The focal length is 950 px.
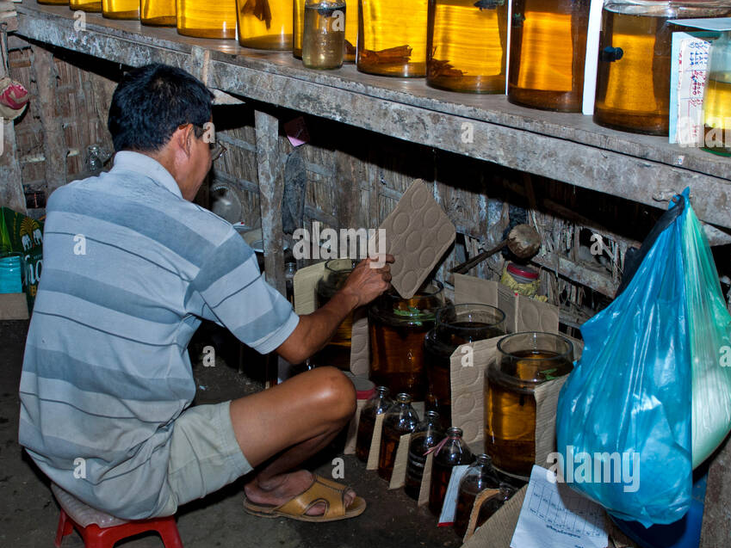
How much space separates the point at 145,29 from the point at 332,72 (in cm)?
121

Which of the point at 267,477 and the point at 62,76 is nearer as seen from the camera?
the point at 267,477

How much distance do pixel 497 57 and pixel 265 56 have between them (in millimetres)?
963

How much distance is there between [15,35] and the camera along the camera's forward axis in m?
5.28

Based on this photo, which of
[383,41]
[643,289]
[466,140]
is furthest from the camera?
[383,41]

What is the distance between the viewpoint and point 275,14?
335 cm

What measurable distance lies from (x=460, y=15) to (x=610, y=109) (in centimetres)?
58

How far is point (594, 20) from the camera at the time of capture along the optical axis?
7.55 ft

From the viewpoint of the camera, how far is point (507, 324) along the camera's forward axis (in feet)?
11.2

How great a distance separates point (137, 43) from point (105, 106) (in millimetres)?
2127

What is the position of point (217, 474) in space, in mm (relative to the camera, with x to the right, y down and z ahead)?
(-427, 578, 2731)

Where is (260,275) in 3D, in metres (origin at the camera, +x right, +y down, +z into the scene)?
(-0.29, 0.00, 2.59)

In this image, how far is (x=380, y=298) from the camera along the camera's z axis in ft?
12.1

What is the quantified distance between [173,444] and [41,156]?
3.60m

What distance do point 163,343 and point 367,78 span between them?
995 mm

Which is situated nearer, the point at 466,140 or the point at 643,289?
the point at 643,289

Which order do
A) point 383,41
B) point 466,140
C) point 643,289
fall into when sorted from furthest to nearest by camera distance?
point 383,41
point 466,140
point 643,289

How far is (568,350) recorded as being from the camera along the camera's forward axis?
3095 mm

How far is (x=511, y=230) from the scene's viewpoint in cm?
355

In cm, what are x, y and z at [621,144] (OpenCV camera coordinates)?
(56, -29, 211)

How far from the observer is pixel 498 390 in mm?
3075

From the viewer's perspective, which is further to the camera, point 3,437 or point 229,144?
point 229,144

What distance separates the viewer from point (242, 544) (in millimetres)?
3021
